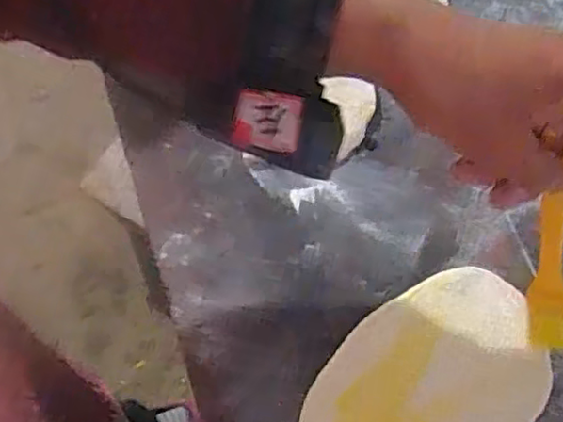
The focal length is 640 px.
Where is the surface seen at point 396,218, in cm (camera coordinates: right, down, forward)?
(7.6, 0.5, 42.1)

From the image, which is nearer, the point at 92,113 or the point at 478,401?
the point at 478,401

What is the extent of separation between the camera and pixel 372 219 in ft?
1.39

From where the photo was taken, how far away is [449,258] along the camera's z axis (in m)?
0.40

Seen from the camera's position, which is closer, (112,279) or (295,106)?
(295,106)

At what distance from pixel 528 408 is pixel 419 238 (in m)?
0.12

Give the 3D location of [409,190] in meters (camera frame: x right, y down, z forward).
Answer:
(0.086, -0.013, 0.429)

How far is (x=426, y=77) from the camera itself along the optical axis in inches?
11.11

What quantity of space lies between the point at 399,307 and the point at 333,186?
0.09 metres

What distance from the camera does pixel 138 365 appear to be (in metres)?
1.19

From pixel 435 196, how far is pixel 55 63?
3.440 feet

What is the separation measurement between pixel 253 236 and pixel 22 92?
3.371ft

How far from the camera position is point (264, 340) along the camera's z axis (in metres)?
0.39

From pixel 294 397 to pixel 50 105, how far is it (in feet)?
3.55

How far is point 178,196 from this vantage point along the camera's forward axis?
0.44 meters

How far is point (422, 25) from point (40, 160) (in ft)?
3.85

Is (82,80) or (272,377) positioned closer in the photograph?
(272,377)

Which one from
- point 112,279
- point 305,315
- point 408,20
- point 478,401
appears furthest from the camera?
point 112,279

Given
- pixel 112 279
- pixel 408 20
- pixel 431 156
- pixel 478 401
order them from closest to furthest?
pixel 408 20 → pixel 478 401 → pixel 431 156 → pixel 112 279

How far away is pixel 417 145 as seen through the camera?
17.31 inches

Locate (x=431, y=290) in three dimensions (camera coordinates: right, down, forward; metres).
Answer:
(0.093, 0.049, 0.392)

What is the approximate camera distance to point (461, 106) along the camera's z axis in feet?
0.94

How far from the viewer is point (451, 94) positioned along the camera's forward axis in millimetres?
285
